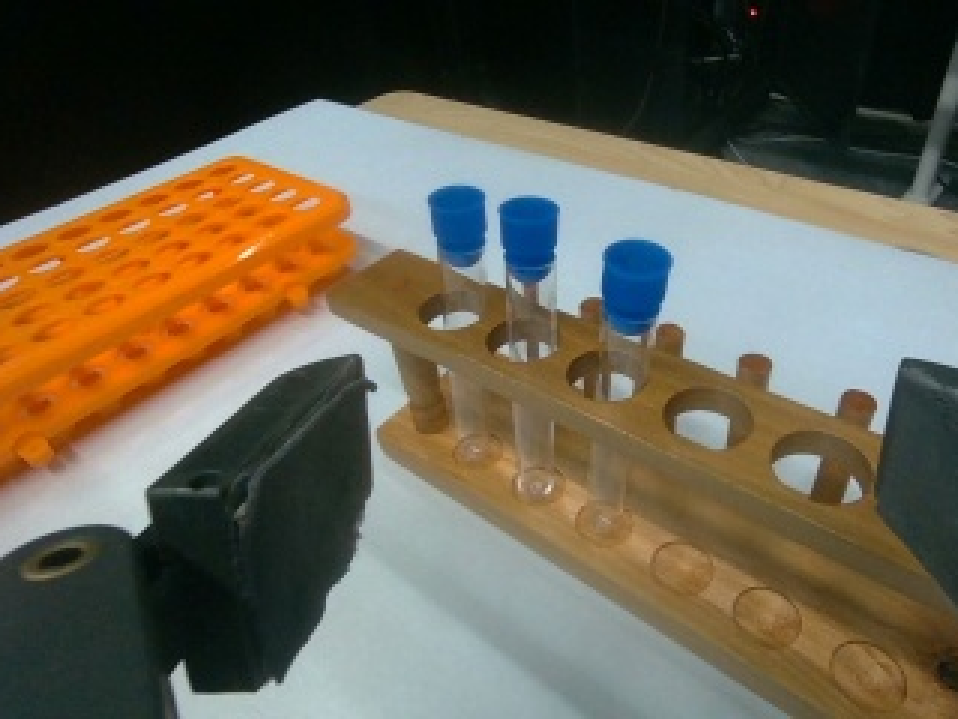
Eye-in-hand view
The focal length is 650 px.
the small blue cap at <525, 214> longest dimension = 0.9 inches.
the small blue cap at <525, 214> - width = 0.5 inches.
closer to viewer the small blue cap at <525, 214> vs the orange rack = The small blue cap.
